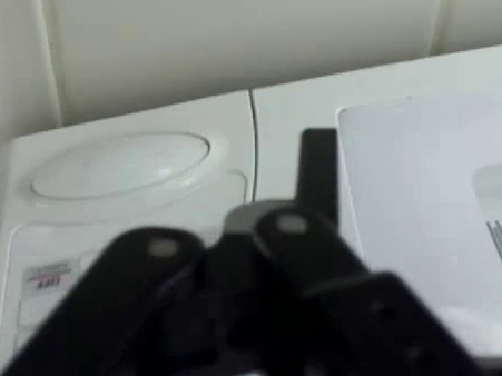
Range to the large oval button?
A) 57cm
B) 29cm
B
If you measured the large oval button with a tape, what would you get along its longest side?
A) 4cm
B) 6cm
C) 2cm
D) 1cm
B
